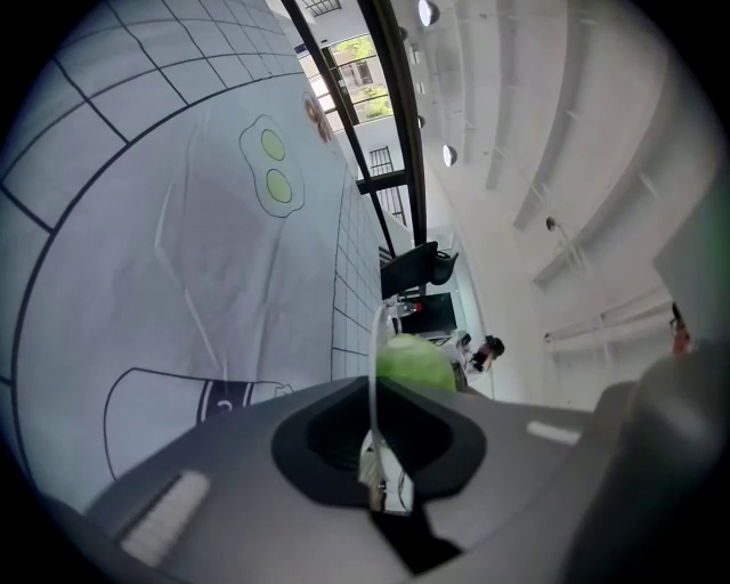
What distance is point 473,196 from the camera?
3607 mm

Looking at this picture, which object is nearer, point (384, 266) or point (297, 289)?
point (297, 289)

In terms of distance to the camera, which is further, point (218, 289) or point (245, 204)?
point (245, 204)

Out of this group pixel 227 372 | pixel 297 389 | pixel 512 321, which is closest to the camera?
pixel 227 372

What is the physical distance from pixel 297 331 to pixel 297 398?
5.08 inches

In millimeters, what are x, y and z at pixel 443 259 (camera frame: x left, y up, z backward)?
(-416, 195, -926)

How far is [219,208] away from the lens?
106 millimetres

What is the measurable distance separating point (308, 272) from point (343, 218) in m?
0.233

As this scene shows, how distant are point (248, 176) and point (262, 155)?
0.153 ft

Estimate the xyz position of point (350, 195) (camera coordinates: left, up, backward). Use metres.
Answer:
(0.059, 0.303, -0.487)

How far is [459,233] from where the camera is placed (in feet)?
11.796

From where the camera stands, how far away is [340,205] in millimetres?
390

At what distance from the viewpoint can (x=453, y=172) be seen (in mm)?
3895

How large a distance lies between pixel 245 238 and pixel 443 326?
1534 millimetres

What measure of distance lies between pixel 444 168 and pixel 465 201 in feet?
4.387

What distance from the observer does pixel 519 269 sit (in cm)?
300.8

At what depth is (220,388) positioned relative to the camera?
0.089m

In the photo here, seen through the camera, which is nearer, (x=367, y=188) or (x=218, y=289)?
(x=218, y=289)

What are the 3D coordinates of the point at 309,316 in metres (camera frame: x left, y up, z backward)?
(0.079, -0.030, -0.218)

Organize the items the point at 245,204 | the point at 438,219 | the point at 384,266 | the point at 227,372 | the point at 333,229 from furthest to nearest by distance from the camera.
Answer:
the point at 438,219 > the point at 384,266 > the point at 333,229 > the point at 245,204 > the point at 227,372

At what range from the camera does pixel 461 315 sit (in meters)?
4.376

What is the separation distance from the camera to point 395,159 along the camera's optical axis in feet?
15.528

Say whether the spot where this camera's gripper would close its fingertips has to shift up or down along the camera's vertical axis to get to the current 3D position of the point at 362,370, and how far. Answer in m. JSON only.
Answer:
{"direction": "down", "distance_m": 0.120}

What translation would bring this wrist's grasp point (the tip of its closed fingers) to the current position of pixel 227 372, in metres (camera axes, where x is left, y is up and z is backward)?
(0.112, -0.004, 0.012)

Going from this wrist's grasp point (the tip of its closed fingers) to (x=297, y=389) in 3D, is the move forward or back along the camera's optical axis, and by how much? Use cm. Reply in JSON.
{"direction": "forward", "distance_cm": 5.6}

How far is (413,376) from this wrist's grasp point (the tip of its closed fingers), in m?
0.024

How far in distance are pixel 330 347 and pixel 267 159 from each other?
0.272 meters
